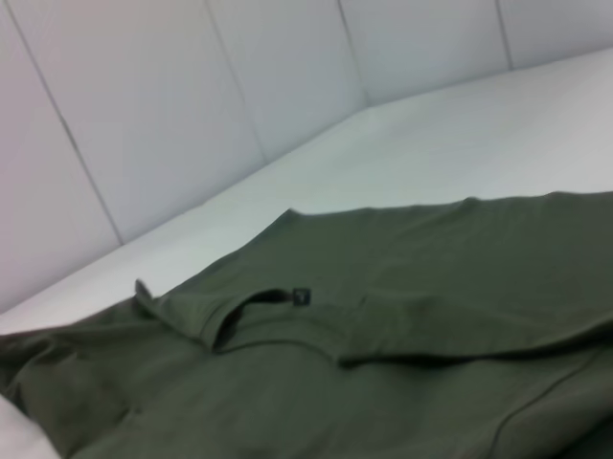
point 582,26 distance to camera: 110.0 cm
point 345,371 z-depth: 39.9 cm
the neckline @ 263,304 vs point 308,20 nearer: the neckline @ 263,304
